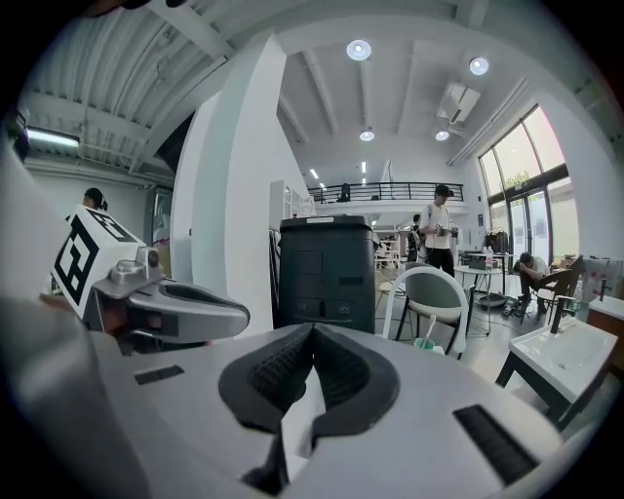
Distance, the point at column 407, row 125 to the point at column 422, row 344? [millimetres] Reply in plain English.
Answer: As the crow flies, the point at column 407, row 125 to the point at column 422, row 344 is 6574 millimetres.
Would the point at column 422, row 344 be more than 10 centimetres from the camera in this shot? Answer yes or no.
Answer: yes
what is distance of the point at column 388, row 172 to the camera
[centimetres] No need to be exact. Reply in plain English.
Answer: In this image, the depth of the point at column 388, row 172 is roughly 536 centimetres.
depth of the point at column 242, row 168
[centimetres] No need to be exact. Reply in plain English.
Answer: The distance between the lens and the point at column 242, row 168 is 45 centimetres.
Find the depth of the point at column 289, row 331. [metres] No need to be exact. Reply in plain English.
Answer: Looking through the camera, the point at column 289, row 331 is about 0.09 metres away.
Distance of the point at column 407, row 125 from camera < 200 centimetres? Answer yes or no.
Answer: no
